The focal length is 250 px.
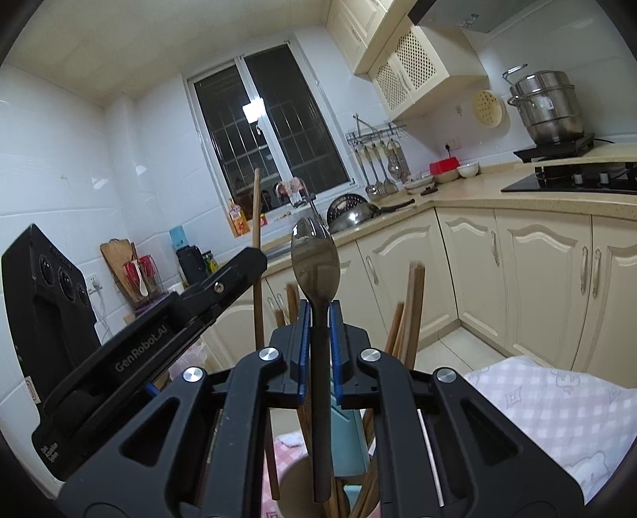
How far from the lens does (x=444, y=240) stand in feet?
3.664

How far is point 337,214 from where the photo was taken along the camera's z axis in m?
1.362

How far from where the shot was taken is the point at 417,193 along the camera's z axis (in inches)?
56.68

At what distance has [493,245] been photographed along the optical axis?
2.498 feet

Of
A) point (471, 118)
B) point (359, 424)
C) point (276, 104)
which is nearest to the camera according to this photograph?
point (359, 424)

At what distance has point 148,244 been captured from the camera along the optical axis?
1.290 m

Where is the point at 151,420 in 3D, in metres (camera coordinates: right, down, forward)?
(-0.047, 0.049, 0.043)

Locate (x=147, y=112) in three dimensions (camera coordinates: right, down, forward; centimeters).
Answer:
(-130.7, -100.8, 131.2)

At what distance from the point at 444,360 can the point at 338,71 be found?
1.996 meters

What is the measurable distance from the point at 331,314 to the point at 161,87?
6.999ft

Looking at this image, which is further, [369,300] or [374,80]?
[374,80]

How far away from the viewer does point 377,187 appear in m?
1.615

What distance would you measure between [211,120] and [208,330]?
4.712 feet

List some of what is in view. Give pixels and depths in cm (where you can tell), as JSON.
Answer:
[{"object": "metal spoon", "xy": [315, 263], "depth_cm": 12.3}, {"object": "pink checked cloth", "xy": [286, 452], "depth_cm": 23.5}, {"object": "window", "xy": [270, 132]}, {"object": "holder", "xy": [296, 484]}]

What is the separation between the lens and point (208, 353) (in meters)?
1.035

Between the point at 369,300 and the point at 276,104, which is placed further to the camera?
the point at 276,104

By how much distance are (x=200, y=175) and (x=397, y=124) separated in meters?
1.429

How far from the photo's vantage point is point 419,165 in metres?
1.646
